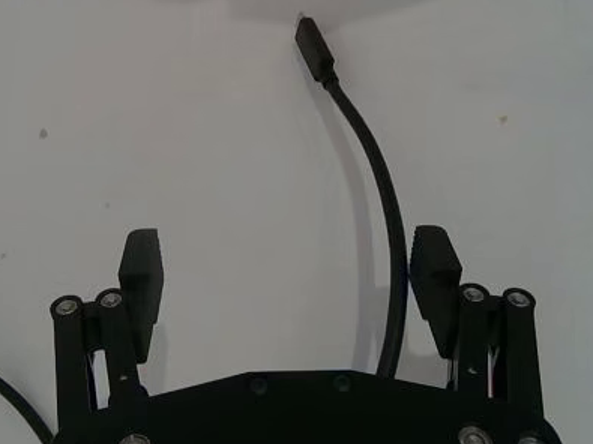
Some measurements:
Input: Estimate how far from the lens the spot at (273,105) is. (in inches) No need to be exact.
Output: Estimated at 9 in.
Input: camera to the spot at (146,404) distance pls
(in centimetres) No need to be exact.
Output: The depth is 11 cm.
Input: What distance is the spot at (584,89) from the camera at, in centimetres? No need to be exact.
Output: 21 cm, roughly.
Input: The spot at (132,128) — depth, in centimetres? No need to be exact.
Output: Depth: 25 cm.
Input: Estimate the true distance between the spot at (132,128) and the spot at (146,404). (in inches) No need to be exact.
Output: They're about 7 in apart.
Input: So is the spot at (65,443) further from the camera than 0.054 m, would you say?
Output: yes
